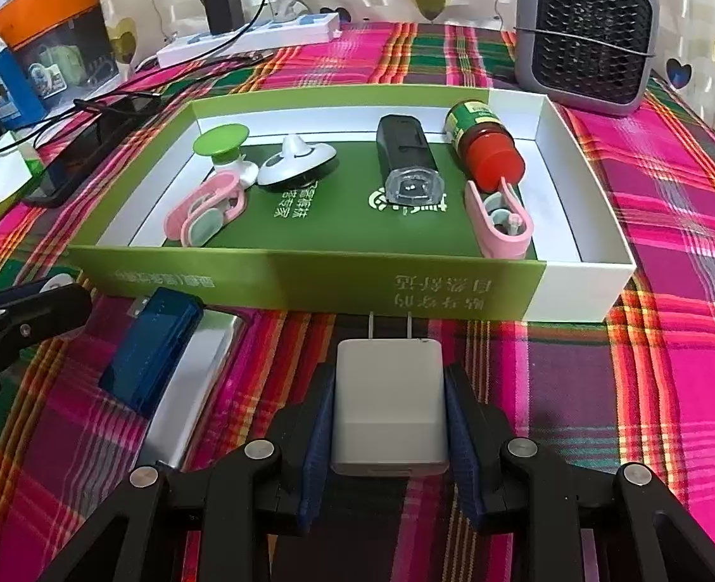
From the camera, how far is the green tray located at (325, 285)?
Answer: Close to 138mm.
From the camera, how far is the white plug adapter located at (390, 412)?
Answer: Close to 104mm.
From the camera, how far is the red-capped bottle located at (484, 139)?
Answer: Close to 176mm.
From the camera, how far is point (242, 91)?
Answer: Close to 309mm.
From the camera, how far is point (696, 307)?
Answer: Close to 134mm.
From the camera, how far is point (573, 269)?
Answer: Close to 115mm.
